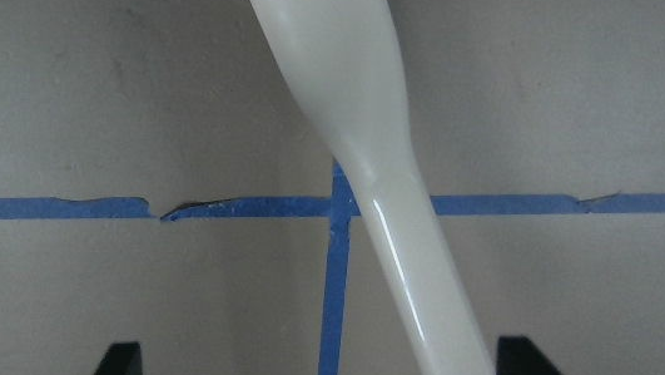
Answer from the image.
The brush handle near (371, 118): how do the jaws need to move on all three axes to get there? A rough figure will do. Say it as you would aloud. -> right: two centimetres, up: six centimetres and forward: three centimetres
